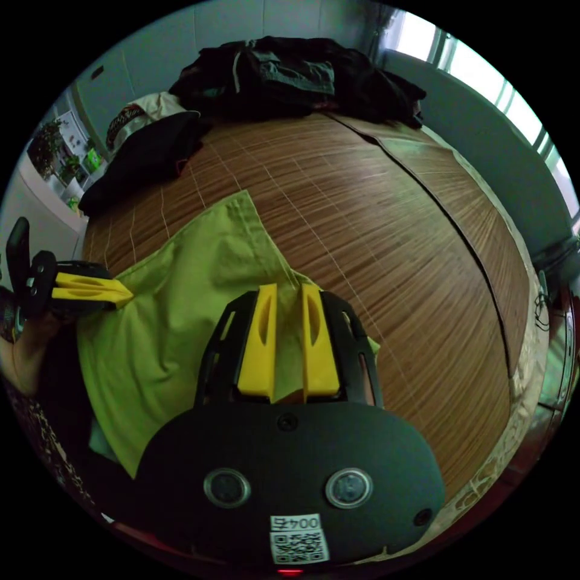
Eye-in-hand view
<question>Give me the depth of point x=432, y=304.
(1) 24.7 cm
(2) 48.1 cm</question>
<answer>(1) 24.7 cm</answer>
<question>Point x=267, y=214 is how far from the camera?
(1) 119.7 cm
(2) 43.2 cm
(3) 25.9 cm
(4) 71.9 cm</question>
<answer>(3) 25.9 cm</answer>
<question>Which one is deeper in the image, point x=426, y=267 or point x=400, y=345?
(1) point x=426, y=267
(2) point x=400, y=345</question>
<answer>(1) point x=426, y=267</answer>
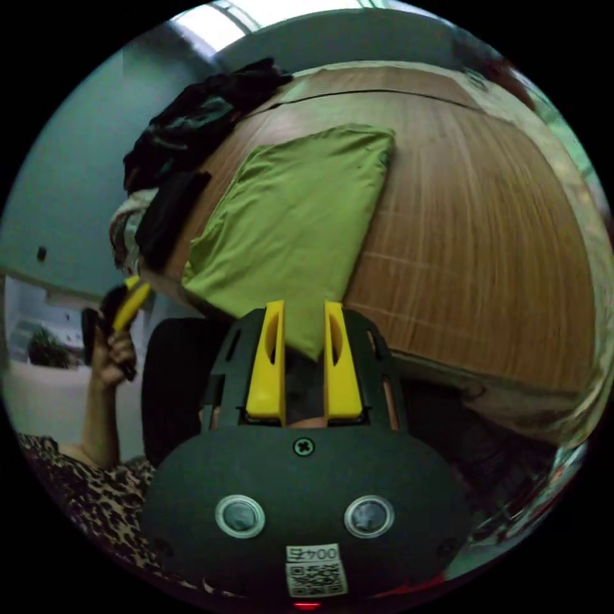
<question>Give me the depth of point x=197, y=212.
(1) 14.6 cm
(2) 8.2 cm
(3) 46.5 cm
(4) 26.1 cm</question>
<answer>(3) 46.5 cm</answer>
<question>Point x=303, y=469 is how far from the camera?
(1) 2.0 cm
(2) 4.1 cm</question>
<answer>(2) 4.1 cm</answer>
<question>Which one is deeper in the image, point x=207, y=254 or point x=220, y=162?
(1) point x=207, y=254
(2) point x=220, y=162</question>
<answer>(2) point x=220, y=162</answer>
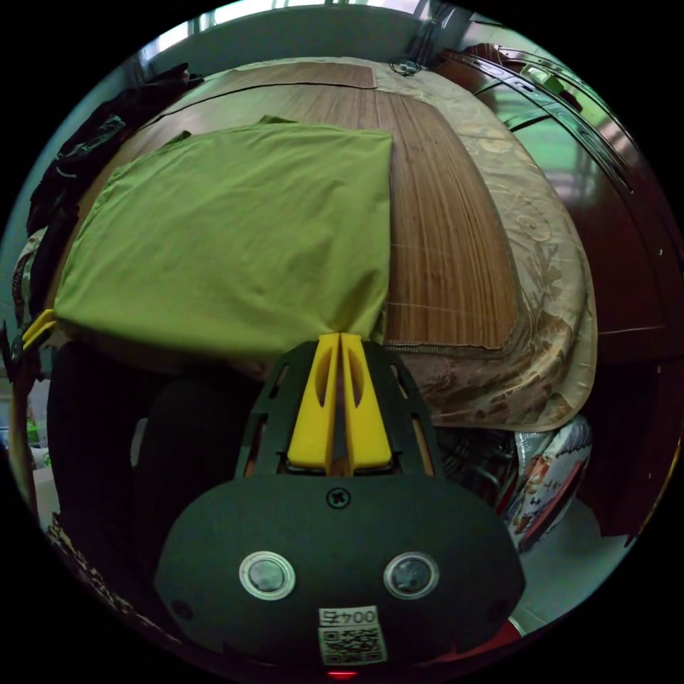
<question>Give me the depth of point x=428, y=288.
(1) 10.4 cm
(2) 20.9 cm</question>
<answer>(2) 20.9 cm</answer>
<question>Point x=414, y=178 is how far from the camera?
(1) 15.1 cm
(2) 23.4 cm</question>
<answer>(2) 23.4 cm</answer>
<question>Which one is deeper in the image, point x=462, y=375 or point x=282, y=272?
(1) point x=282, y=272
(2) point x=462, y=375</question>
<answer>(2) point x=462, y=375</answer>
